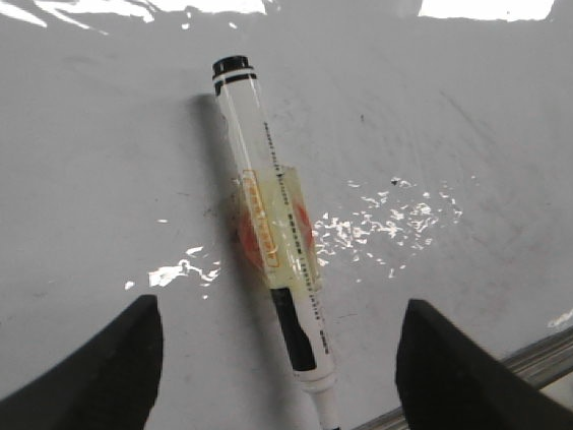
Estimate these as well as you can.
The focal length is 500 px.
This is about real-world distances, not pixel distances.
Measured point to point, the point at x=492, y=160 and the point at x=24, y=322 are 8.5 in apart.
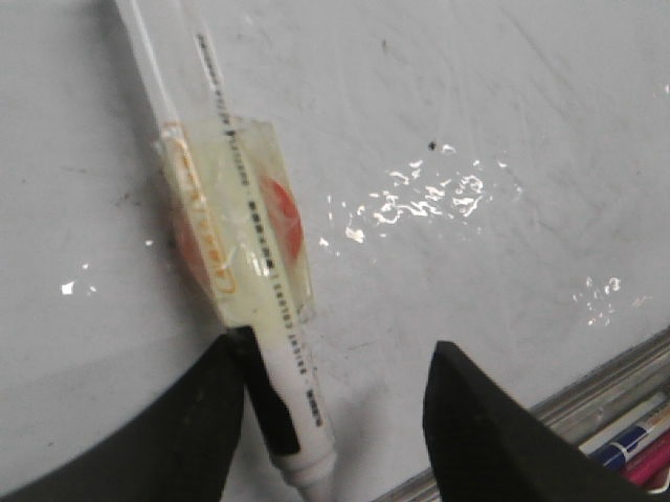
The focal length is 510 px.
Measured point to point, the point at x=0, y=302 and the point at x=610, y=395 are 7.7 in apart.
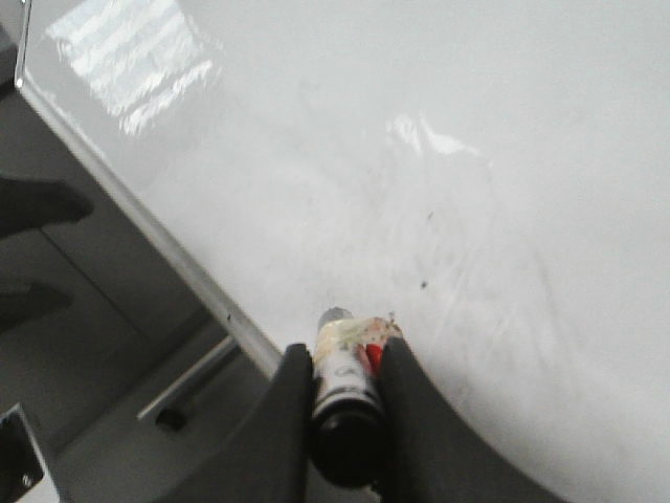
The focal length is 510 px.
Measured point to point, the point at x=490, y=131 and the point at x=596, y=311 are 3.5 in apart.
